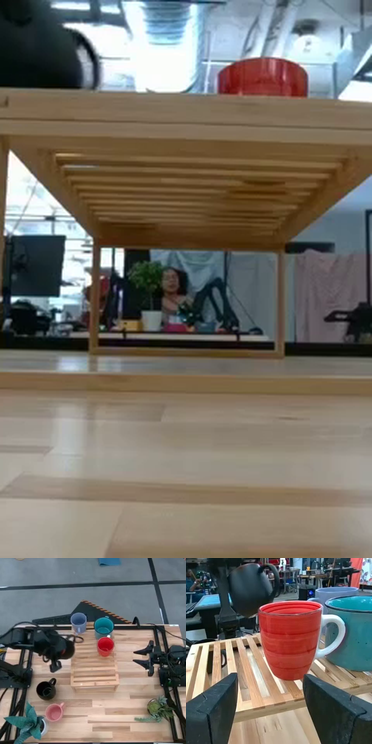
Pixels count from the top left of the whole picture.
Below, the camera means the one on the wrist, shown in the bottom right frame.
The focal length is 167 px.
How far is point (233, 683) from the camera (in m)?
0.09
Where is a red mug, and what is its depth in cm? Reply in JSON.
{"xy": [289, 640], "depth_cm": 21.7}
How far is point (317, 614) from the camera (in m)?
0.21
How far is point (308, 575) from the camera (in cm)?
460.7
